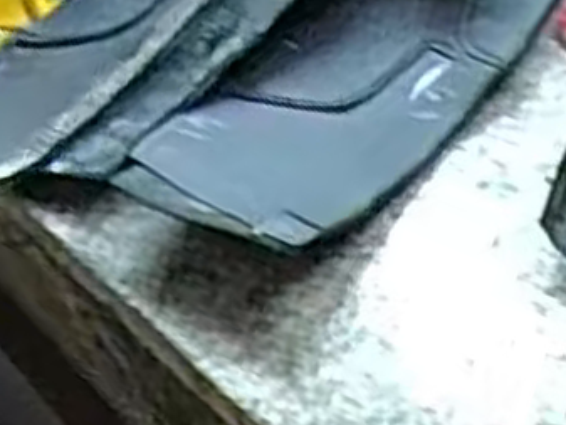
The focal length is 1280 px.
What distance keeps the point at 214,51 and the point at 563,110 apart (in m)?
0.123

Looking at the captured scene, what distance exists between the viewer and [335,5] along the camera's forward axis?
474mm

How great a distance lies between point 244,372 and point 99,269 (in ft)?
0.218

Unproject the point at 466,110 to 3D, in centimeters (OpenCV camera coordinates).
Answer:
(6.2, -3.5, 43.2)

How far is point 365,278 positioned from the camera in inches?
15.36

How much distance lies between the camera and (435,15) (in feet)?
1.491

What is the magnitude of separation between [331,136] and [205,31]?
6.3 centimetres

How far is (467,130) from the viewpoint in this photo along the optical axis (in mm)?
426

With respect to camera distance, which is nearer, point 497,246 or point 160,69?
point 497,246

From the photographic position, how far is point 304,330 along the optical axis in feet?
1.238

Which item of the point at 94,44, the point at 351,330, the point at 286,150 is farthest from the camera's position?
the point at 94,44

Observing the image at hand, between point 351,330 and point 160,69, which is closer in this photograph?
point 351,330

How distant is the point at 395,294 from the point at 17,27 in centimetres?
20.2

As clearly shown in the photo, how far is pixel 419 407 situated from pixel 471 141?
0.357ft

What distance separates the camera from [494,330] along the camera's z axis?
0.366 m

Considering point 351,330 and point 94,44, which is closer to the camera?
point 351,330

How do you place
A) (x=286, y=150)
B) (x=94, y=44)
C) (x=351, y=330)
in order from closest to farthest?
(x=351, y=330), (x=286, y=150), (x=94, y=44)

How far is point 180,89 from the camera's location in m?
0.440

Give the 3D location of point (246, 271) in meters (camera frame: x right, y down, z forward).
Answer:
(-0.011, 0.018, 0.397)

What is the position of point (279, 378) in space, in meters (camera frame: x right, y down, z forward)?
(-0.001, 0.046, 0.363)

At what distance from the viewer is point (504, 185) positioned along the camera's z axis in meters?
0.410

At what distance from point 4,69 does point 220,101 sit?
0.282 feet

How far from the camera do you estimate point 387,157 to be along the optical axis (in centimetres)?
41.5
